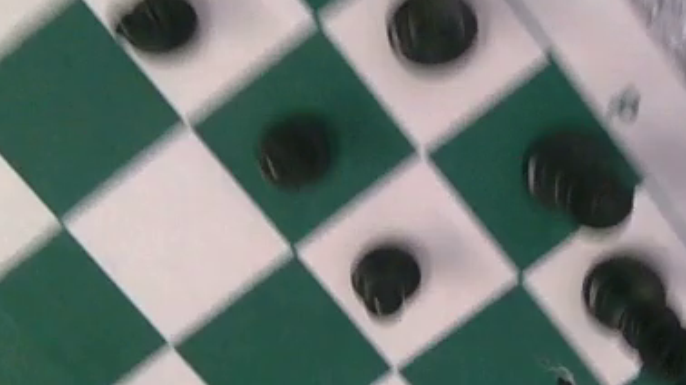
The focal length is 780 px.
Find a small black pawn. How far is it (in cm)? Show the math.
Pixel: (298, 140)
Opposite edges: (258, 152), (331, 152)
Size in the image = 331 - 258 = 73 px
Actual size ≈ 1.5 cm
Distance from the camera = focal length * actual size / size in the image = 780 * 1.5 / 73 = 16.0 cm
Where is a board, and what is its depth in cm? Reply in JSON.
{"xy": [19, 313], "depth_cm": 17.8}
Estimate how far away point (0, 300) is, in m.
0.177
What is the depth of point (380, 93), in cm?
17.4
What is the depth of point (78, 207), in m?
0.175
